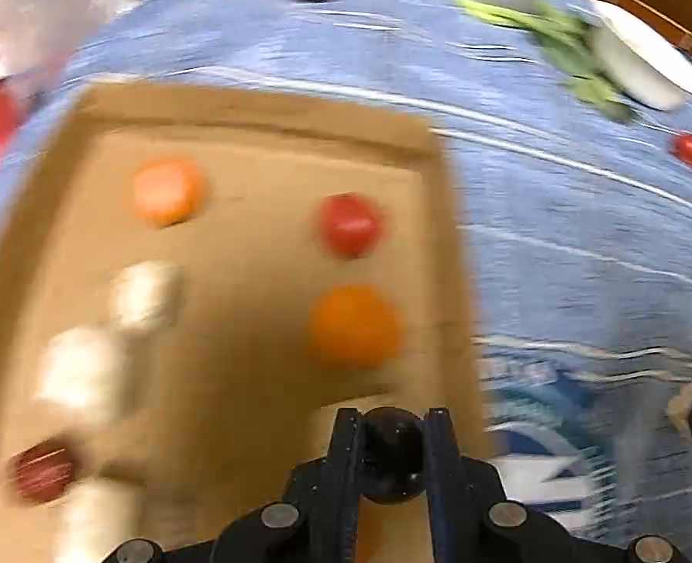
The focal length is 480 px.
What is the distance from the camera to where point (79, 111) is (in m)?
0.218

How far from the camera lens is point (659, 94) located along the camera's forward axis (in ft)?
1.194

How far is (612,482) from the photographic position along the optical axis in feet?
0.630

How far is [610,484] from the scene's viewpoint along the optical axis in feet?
0.629

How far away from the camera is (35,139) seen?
0.774ft

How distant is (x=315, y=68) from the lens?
0.278m

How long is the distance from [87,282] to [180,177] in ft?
0.215

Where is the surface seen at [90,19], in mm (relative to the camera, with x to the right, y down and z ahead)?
(-403, -400, 576)

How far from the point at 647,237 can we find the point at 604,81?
0.201 meters

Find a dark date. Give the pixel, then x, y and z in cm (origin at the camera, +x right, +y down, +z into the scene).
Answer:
[394,458], at (1.1, 4.4, 11.1)

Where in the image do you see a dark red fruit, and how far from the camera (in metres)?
[43,468], 0.139 metres

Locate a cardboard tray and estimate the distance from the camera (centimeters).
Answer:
(256, 117), 24.4 centimeters

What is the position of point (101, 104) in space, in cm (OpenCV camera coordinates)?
(-13.8, -9.8, 22.7)

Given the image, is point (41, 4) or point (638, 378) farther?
point (41, 4)

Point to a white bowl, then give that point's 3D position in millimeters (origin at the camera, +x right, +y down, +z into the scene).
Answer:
(647, 63), at (269, -204, 338)

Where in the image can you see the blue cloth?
(550, 210)

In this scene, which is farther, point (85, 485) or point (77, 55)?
point (77, 55)

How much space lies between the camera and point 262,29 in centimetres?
31.9

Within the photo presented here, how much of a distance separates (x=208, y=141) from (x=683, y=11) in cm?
101.8

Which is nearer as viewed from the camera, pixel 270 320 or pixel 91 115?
pixel 270 320

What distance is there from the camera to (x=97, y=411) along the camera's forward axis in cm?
15.1

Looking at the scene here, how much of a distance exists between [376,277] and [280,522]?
16.2 cm

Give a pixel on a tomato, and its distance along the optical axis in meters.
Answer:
(349, 223), 0.215 meters
